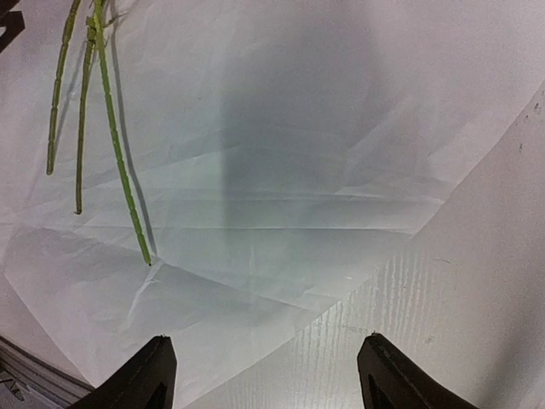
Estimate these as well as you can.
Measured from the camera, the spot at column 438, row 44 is 14 cm away.
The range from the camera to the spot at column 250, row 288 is 19 cm.
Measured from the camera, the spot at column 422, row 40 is 14 cm away.
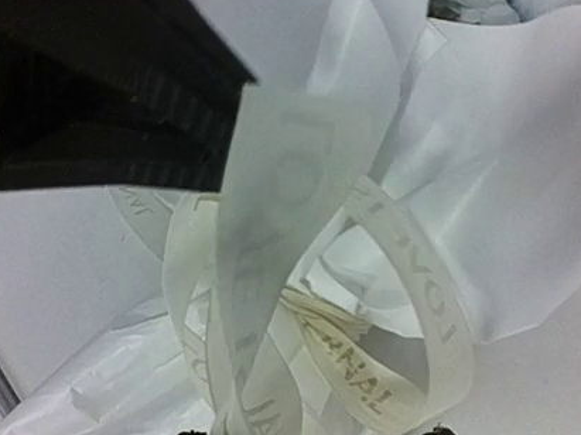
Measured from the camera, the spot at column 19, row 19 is 7 cm away.
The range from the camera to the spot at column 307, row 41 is 26 cm.
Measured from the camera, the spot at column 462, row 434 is 19 cm away.
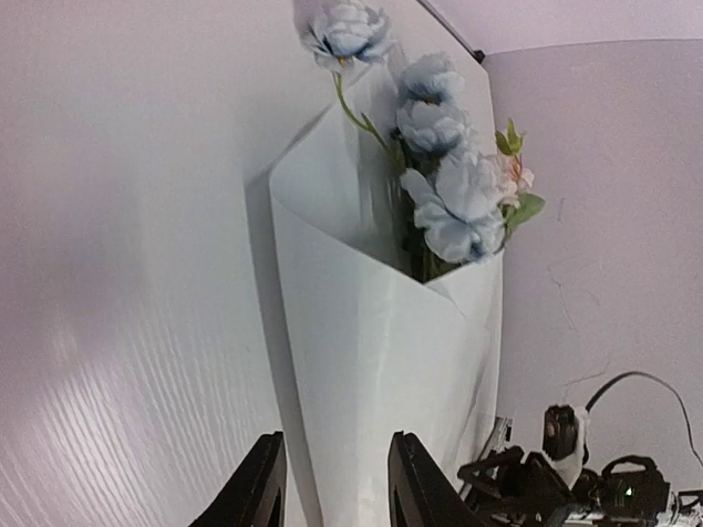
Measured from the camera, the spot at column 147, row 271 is 13 cm away.
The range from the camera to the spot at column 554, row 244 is 62 cm.
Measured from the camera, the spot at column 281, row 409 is 20 cm away.
